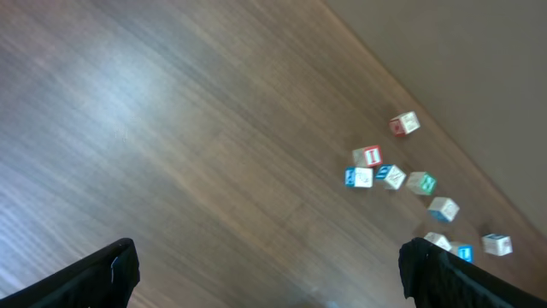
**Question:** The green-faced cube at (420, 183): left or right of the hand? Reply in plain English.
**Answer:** Right, I think.

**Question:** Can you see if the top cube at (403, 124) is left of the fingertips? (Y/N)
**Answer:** N

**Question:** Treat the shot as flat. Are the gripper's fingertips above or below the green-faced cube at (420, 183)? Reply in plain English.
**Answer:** In the shot, the gripper's fingertips are below the green-faced cube at (420, 183).

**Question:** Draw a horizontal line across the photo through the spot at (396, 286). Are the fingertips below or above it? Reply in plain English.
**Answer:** The fingertips appear above the spot at (396, 286) in the photo.

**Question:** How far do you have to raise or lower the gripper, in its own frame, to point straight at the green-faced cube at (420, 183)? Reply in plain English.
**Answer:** The gripper's vertical error to the green-faced cube at (420, 183), expressed in its own frame, is 17.8 centimetres down.

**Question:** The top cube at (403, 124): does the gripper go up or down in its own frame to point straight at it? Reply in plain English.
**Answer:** For pointing at the top cube at (403, 124), the required vertical shift in the gripper's own frame is down.

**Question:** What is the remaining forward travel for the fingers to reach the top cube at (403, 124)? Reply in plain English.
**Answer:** About 37.0 centimetres.

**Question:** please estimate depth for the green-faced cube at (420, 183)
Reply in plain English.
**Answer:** The camera is 46.8 centimetres from the green-faced cube at (420, 183).

